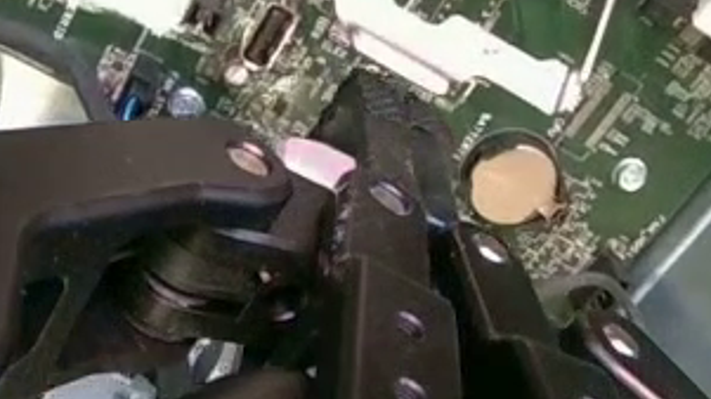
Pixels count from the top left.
The width across the coin battery at pixel (513, 185) works out to 0.8 inches.
In this image, the depth of the coin battery at pixel (513, 185) is roughly 8.2 inches.
